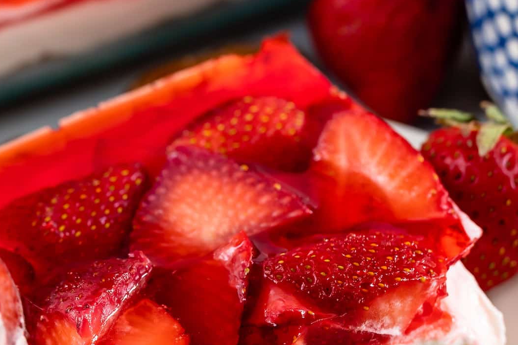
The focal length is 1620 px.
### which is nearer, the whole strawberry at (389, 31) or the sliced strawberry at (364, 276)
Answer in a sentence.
Of the whole strawberry at (389, 31) and the sliced strawberry at (364, 276), the camera is closer to the sliced strawberry.

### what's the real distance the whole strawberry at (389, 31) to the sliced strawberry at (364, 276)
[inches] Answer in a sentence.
The vector from the whole strawberry at (389, 31) to the sliced strawberry at (364, 276) has a length of 5 in.

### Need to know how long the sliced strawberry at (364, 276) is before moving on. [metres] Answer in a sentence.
The estimate for the length of the sliced strawberry at (364, 276) is 0.03 m.

